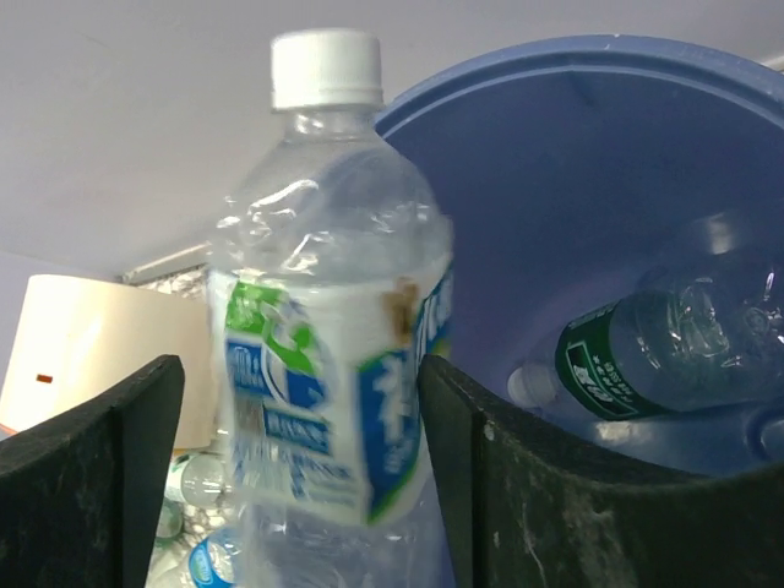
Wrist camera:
The distance separating the blue bin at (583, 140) from the fingertips is fifteen centimetres.
The gap from the gripper tips to the green label at (587, 366) is around twenty-one centimetres.
